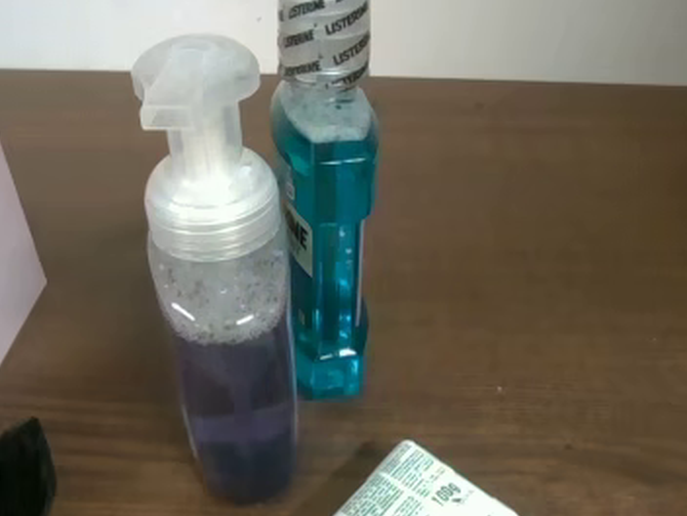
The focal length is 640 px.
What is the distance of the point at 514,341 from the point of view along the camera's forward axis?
0.323m

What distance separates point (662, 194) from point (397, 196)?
187mm

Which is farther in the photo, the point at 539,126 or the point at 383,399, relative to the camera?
the point at 539,126

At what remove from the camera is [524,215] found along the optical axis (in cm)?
41.2

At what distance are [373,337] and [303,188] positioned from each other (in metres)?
0.124

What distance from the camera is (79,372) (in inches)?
11.92

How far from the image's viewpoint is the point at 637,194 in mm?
435

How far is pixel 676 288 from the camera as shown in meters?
0.357

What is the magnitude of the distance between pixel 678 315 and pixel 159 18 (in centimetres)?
48.2

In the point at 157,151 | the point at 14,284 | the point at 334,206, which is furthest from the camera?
the point at 157,151

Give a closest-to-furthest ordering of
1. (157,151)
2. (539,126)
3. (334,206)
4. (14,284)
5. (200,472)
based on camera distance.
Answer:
(334,206)
(200,472)
(14,284)
(157,151)
(539,126)

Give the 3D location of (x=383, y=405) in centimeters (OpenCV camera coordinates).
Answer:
(1.8, 6.6, 28.9)

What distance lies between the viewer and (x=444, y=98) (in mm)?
555

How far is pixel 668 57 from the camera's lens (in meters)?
0.578

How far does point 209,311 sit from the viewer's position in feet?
0.625

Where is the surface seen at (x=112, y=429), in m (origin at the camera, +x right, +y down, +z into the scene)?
(-0.099, 0.073, 0.277)

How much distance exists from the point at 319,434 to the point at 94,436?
9.5 centimetres

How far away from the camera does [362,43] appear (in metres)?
0.209

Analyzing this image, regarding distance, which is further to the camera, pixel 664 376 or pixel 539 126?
pixel 539 126

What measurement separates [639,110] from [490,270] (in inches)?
11.30

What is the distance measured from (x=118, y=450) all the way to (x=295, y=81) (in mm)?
169

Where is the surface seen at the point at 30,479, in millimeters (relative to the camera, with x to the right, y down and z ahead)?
(-41, 29, 86)

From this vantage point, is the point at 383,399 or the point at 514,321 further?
the point at 514,321
